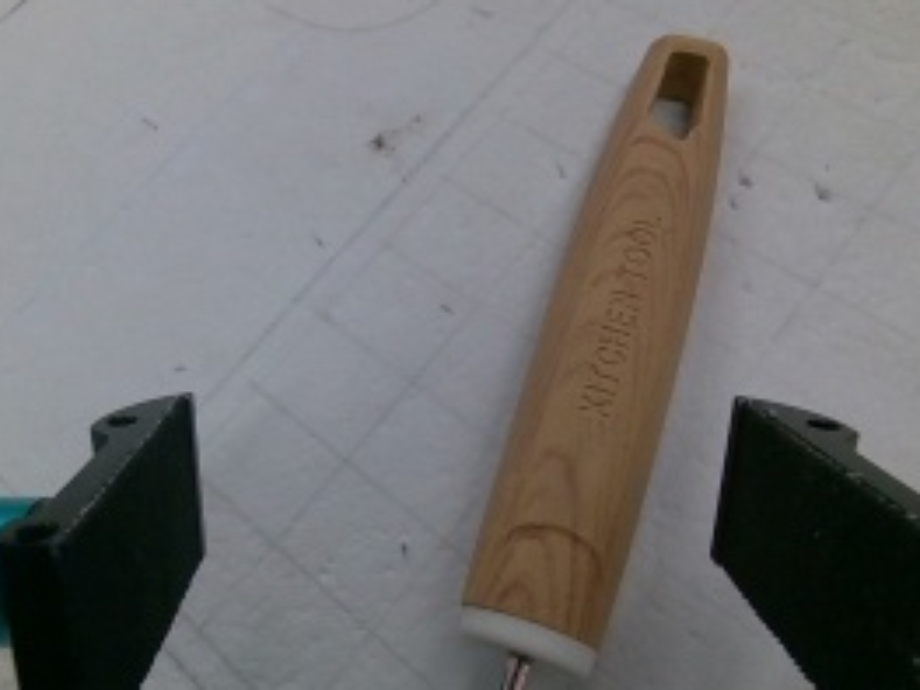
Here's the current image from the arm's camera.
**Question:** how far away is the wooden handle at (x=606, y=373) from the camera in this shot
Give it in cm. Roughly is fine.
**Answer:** 12 centimeters from the camera.

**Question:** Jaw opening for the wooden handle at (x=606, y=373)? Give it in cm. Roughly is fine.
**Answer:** Something like 2 centimeters.

